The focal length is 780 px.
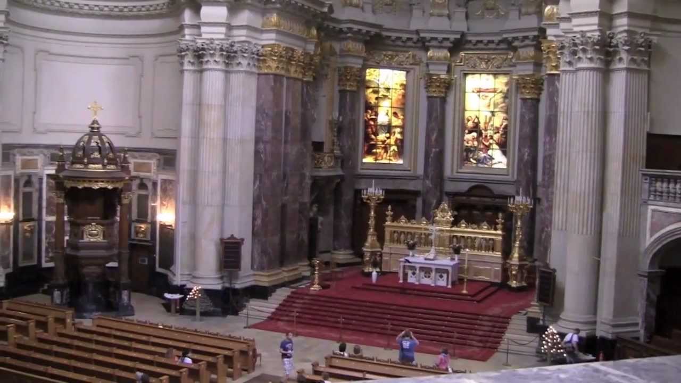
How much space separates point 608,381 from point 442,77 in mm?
29080

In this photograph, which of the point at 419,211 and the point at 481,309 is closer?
the point at 481,309

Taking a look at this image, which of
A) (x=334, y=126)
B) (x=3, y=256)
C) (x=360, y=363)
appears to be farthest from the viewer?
(x=334, y=126)

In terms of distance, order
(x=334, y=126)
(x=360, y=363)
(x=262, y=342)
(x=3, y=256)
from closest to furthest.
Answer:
(x=360, y=363) < (x=262, y=342) < (x=3, y=256) < (x=334, y=126)

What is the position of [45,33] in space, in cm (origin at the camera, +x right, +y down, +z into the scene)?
(-1043, -558, 2752)

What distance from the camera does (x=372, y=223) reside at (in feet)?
93.6

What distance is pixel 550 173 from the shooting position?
24.0 m

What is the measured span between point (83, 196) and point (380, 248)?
34.8ft

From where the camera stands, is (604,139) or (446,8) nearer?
(604,139)

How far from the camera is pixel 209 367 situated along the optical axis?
17609 millimetres

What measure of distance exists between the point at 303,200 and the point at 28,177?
31.6 feet

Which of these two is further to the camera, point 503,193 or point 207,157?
point 503,193

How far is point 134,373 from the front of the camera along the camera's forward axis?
52.7 feet

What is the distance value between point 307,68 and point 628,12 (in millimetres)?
11679

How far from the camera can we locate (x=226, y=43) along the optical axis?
2459cm

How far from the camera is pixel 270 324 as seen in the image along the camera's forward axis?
23797 mm

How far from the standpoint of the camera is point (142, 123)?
28.5 m

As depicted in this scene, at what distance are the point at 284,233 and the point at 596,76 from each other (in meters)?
11.8

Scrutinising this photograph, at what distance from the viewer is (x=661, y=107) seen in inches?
754

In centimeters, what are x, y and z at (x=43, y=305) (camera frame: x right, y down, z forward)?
(-837, 322, 2197)

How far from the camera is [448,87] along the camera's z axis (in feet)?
104

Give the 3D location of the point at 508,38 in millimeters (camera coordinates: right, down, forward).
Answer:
(6512, -5954, 30188)

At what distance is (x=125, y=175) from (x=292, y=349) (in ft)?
31.7
